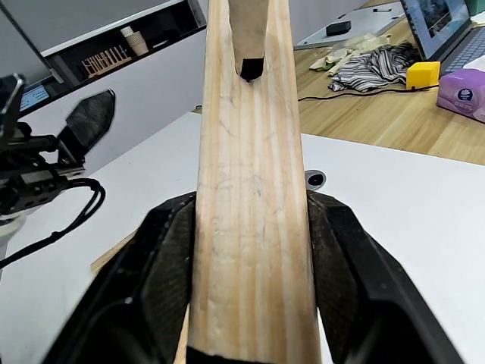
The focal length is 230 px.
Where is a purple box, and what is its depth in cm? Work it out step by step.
Location: (462, 87)
Edge pixels: (461, 70), (461, 114)
Size in pixels = 114 - 70 = 44 px
True size: about 7.9 cm
Depth = focal length * true size / size in pixels = 230 * 7.9 / 44 = 41.3 cm
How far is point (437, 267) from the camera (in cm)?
24.8
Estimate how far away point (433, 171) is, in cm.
33.9
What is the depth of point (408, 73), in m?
0.526
